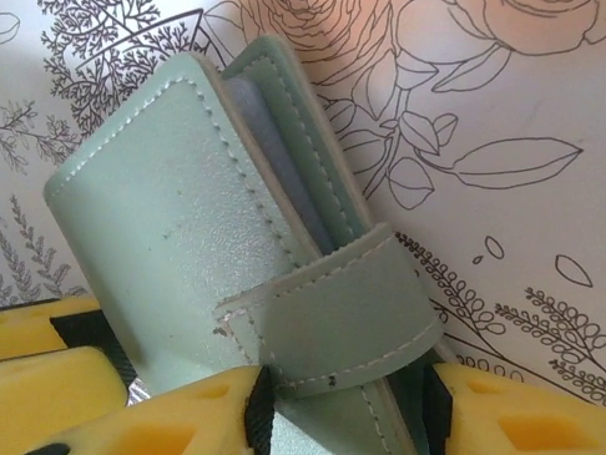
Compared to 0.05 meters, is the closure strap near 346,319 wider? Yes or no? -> No.
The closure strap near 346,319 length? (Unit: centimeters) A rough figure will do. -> 3 centimeters.
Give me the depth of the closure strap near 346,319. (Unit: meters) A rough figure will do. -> 0.08 meters.
